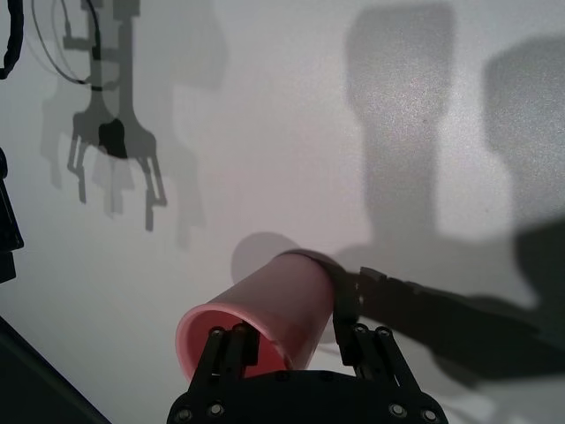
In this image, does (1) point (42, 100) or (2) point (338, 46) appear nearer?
(2) point (338, 46)

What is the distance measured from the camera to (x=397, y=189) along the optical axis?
0.186 m

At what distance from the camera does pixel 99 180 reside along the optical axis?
0.298 meters

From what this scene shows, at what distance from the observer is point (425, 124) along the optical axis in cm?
17.1

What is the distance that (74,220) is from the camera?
0.330 meters

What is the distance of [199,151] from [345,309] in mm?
144

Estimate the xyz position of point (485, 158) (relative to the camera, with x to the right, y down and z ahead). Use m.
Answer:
(0.098, -0.025, 0.164)

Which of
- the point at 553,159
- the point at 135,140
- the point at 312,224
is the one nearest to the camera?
the point at 553,159

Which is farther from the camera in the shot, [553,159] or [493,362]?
[493,362]

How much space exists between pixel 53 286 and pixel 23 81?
0.709 ft

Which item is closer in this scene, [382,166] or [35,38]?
[382,166]

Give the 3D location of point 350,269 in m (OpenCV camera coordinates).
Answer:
(0.043, 0.036, 0.212)

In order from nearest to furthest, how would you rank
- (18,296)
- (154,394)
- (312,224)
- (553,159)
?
(553,159)
(312,224)
(154,394)
(18,296)

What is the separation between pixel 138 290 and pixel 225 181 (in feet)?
0.500

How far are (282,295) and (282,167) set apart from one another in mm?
80

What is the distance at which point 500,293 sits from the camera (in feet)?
0.581

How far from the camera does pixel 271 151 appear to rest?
0.215 m

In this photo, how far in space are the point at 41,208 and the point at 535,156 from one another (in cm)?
41.2

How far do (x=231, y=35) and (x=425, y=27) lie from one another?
109 millimetres

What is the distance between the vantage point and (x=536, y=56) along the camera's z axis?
0.145 meters

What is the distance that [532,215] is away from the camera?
162mm

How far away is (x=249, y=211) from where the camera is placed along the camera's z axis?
0.771 feet

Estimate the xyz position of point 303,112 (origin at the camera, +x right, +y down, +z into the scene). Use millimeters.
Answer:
(14, -57, 199)
